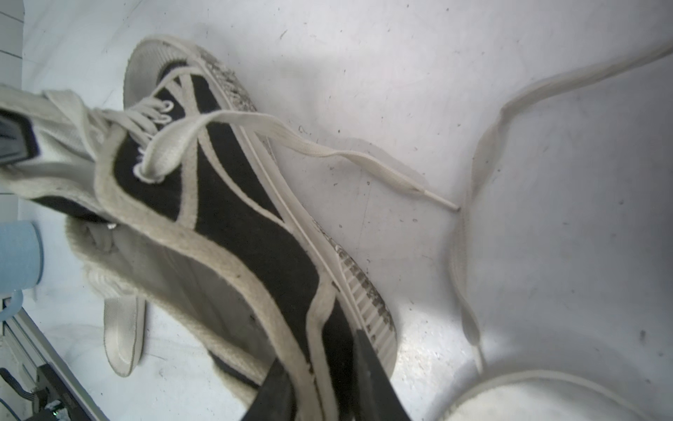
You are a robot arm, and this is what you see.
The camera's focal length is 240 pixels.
**Question:** Is the spot at pixel (505, 206) or is the spot at pixel (349, 81) the farther one from the camera? Answer in JSON.
**Answer:** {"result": "spot at pixel (349, 81)"}

**Question:** Measured from the camera, is the spot at pixel (157, 49) farther than the spot at pixel (571, 77)? Answer in JSON.
**Answer:** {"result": true}

**Question:** In terms of distance to the camera, which is greater: the spot at pixel (97, 407) or the spot at pixel (187, 367)? Answer in JSON.
**Answer:** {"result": "spot at pixel (97, 407)"}

**Question:** Please report the distance between the lens and the spot at pixel (601, 24). (Unit: inches) Answer in JSON.
**Answer:** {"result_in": 3.7}

